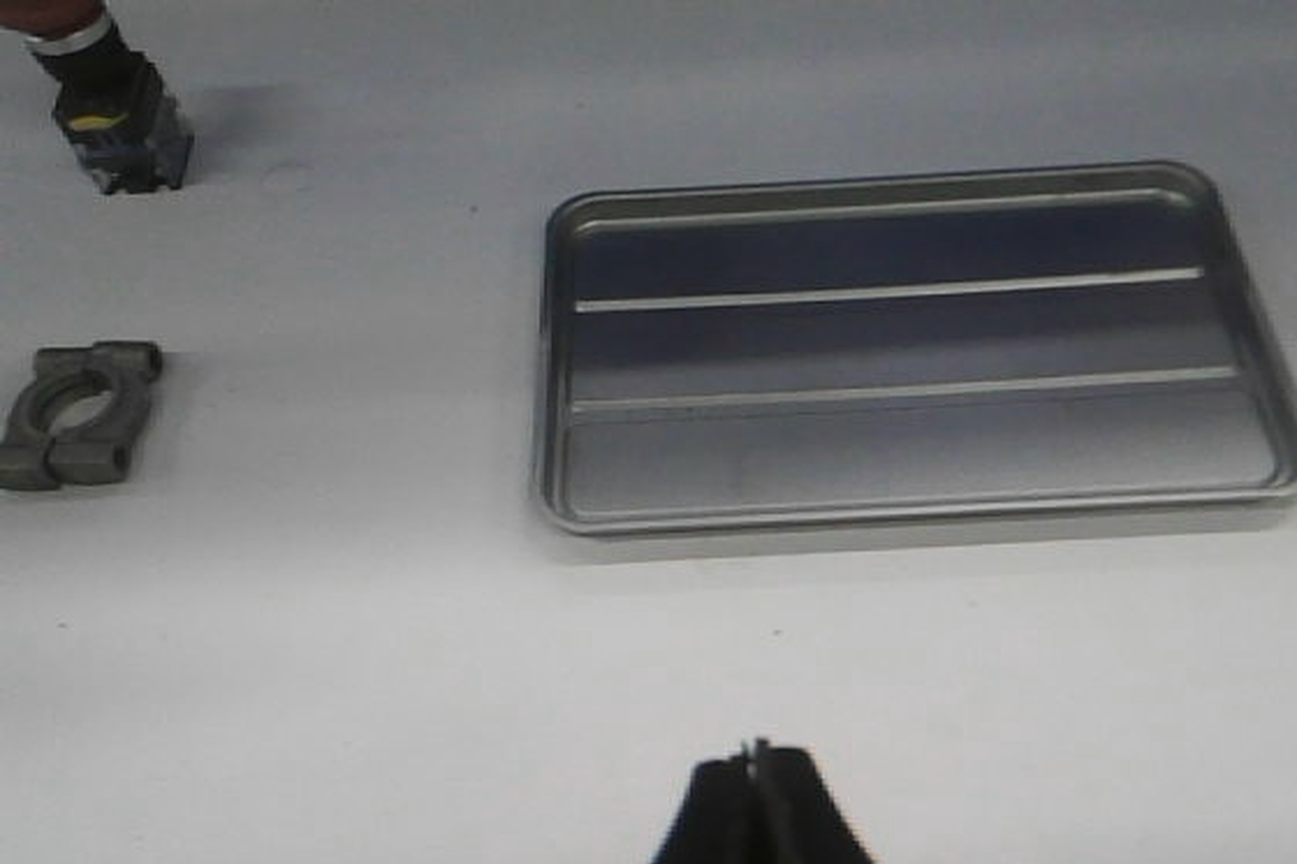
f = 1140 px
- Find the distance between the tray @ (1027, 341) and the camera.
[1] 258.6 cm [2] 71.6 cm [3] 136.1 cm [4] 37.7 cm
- 4
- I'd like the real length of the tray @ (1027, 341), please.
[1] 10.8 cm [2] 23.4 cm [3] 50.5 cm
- 2
